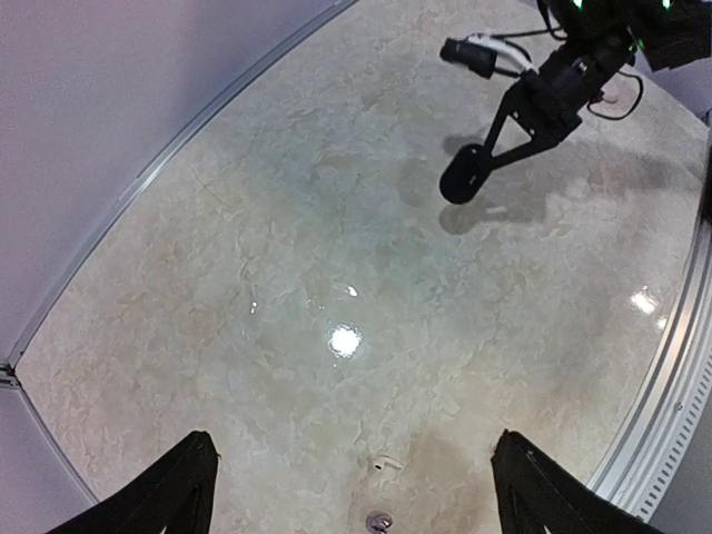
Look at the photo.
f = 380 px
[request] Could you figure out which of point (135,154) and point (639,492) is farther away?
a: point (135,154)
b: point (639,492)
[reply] a
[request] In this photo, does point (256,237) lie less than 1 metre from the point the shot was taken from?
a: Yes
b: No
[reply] a
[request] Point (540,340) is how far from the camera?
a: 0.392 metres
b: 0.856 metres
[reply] a
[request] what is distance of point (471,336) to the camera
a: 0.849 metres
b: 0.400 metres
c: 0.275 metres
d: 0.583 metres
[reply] b
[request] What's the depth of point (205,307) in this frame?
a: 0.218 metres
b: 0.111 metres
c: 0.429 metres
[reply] c
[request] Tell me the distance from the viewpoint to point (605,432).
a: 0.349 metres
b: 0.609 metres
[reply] a
